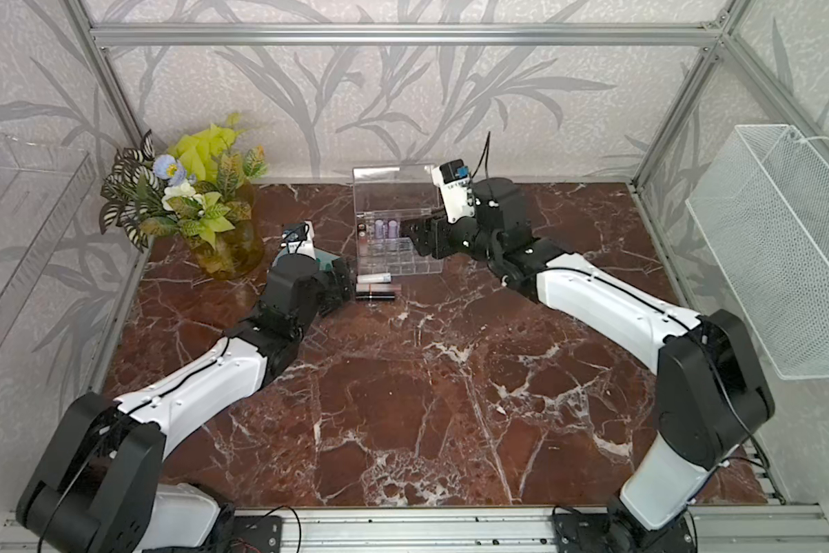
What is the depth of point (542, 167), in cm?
125.3
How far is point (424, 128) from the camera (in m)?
1.17
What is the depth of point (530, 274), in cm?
63.7
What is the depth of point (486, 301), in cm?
101.7
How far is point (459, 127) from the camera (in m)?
1.17
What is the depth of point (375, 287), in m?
1.02
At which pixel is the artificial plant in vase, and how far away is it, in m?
(198, 189), 0.905 m
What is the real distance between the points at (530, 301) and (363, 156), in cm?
66.4
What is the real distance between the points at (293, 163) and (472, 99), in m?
0.45
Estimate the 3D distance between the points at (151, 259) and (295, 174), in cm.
38.5
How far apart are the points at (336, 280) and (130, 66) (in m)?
0.65
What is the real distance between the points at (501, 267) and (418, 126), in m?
0.57
